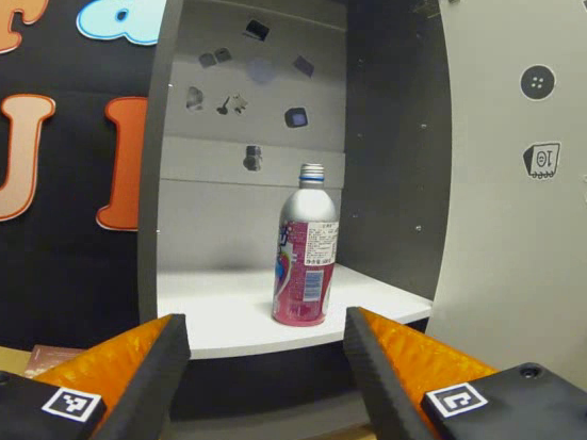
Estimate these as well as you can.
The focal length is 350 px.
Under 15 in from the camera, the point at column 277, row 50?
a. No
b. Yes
a.

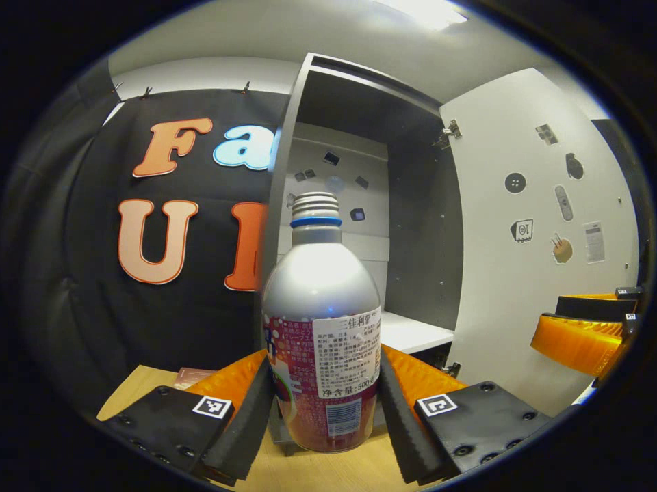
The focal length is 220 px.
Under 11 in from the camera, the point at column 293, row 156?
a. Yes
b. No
b.

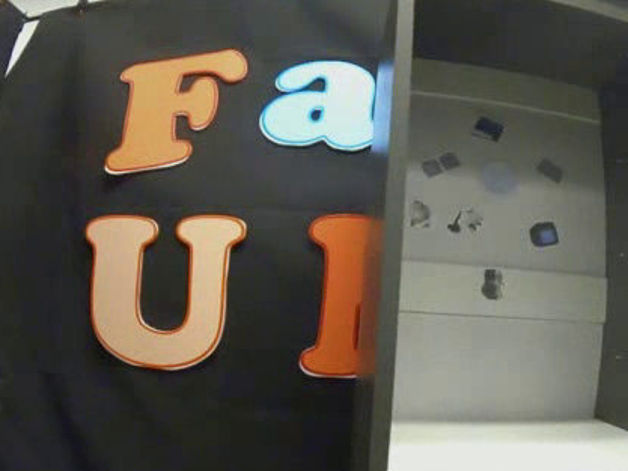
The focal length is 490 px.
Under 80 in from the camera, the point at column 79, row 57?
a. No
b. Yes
b.

